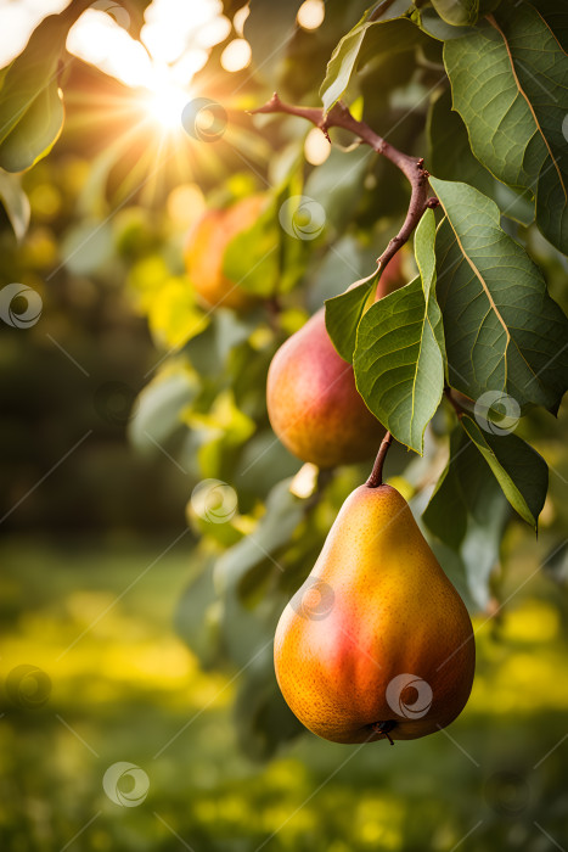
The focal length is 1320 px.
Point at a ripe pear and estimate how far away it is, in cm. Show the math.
Location: (376, 631)
Edges: (371, 740), (378, 487)
Size in pixels = sqrt((378 - 371)^2 + (740 - 487)^2) = 253 px
Real size: about 9.7 cm
Distance = focal length * real size / size in pixels = 1320 * 9.7 / 253 = 50.6 cm
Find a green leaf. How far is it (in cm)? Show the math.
Location: (405, 349)
Edges: (395, 437), (427, 211)
Size in pixels = sqrt((427 - 395)^2 + (437 - 211)^2) = 228 px
Real size: about 8.5 cm
Distance = focal length * real size / size in pixels = 1320 * 8.5 / 228 = 49.2 cm
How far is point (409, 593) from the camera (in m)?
0.502
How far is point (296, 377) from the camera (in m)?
0.608
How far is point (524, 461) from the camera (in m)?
0.504
